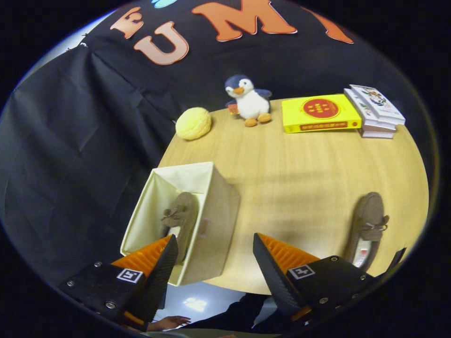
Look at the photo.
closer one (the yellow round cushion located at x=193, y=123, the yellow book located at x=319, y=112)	yellow book
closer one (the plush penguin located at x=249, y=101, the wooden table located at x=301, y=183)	wooden table
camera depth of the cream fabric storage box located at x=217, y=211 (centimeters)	28.2
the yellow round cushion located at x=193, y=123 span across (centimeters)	15.0
